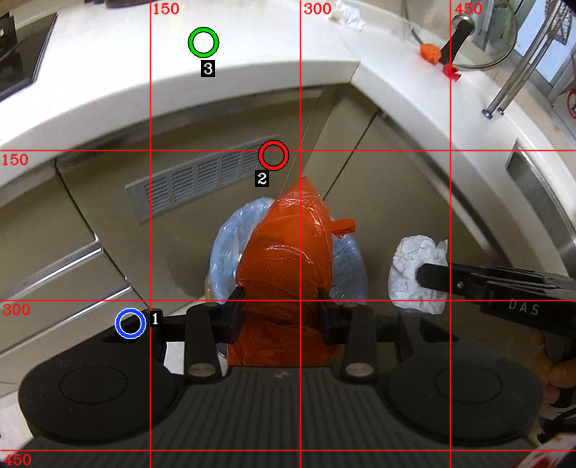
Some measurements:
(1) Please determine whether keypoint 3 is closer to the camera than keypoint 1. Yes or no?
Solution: no
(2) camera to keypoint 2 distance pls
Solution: 424 mm
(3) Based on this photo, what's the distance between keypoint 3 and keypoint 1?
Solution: 285 mm
